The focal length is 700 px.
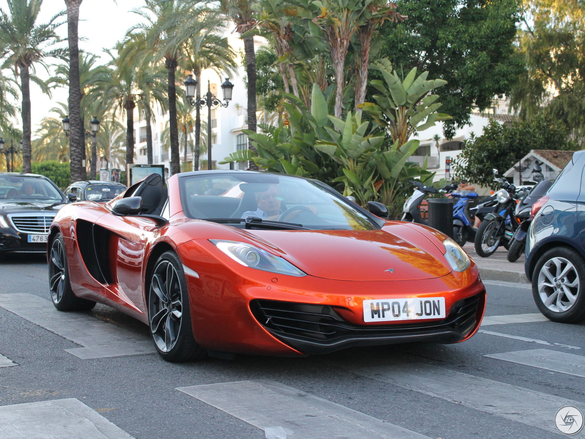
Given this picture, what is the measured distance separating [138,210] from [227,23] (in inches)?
1086

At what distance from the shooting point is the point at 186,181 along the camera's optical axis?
5229mm

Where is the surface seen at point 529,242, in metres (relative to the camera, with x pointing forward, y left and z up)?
(6.52, -2.21, -0.21)

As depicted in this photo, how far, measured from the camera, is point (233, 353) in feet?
13.8

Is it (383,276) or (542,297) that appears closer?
(383,276)

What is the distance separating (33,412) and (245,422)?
1035 mm

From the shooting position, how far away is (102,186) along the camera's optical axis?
18.5 metres

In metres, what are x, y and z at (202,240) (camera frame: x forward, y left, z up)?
(4.21, 0.54, -0.12)

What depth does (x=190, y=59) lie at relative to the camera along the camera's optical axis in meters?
39.2

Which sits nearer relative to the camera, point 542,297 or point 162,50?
point 542,297

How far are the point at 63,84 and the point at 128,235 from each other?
4421 centimetres

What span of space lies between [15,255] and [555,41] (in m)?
27.6

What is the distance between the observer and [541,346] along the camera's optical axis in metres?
4.99

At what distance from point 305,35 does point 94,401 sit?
14.7 metres

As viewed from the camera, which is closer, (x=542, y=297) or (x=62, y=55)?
(x=542, y=297)

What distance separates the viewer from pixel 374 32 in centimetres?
1713

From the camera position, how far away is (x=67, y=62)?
39.2 meters

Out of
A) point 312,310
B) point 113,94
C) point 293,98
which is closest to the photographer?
point 312,310

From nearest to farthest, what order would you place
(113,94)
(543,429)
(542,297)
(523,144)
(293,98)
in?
(543,429) → (542,297) → (293,98) → (523,144) → (113,94)

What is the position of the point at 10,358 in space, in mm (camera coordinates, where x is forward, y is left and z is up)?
(4577, 1828, -903)

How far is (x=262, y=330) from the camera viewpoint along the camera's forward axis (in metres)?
3.85

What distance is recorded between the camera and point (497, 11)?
27717 mm

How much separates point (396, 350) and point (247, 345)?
1.25 meters
